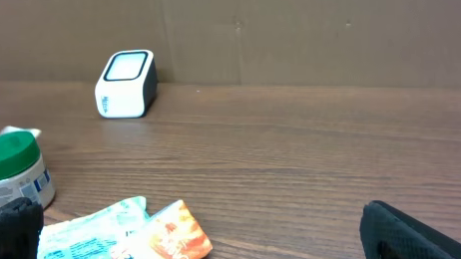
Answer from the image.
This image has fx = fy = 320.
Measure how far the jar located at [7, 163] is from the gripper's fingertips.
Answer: around 32.4 cm
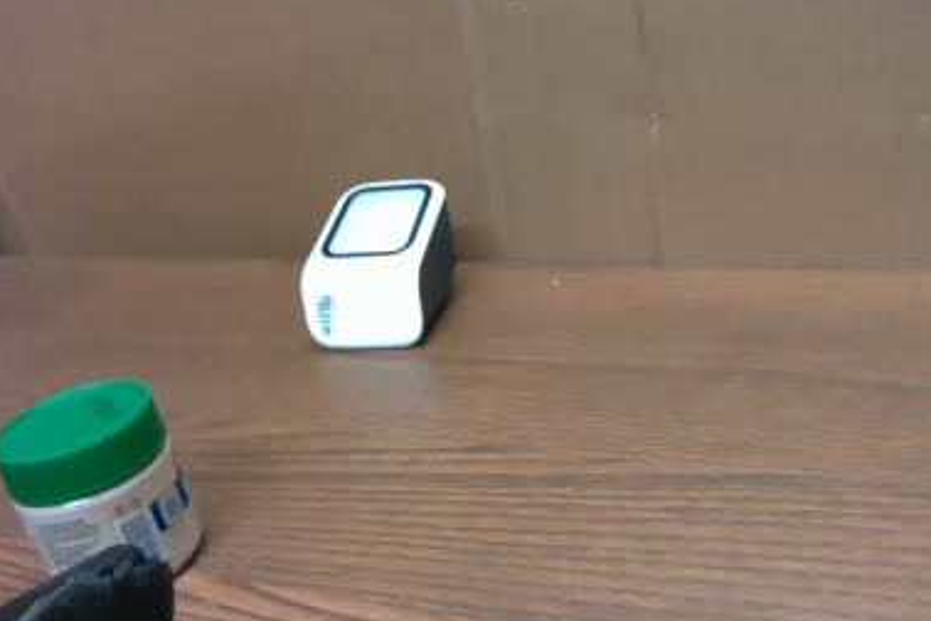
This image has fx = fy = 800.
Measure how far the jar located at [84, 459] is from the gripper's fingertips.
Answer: around 32.5 cm
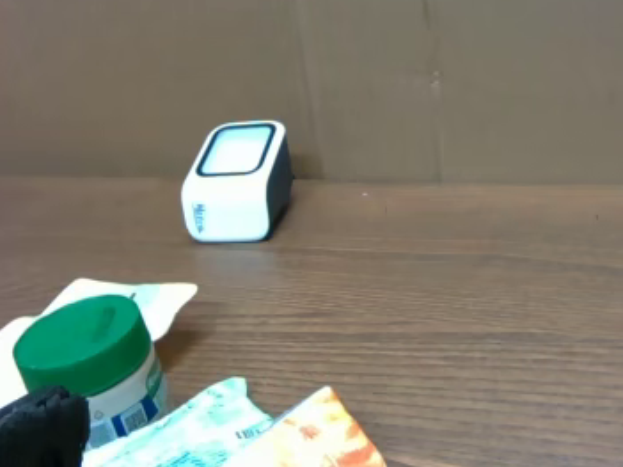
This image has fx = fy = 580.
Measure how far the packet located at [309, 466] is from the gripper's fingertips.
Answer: around 20.3 cm
